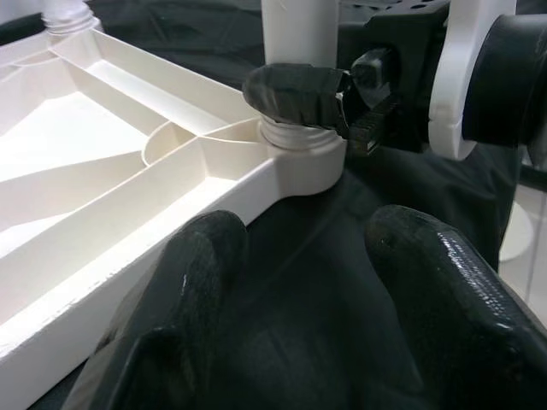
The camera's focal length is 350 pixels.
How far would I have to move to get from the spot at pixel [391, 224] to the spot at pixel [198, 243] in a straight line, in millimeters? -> 40 mm
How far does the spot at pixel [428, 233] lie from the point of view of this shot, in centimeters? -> 6.6 cm
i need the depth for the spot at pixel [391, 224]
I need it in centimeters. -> 7.4 cm
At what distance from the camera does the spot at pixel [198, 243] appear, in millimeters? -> 66 mm
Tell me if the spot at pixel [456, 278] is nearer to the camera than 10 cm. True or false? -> true
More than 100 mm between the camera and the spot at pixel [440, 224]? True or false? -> false
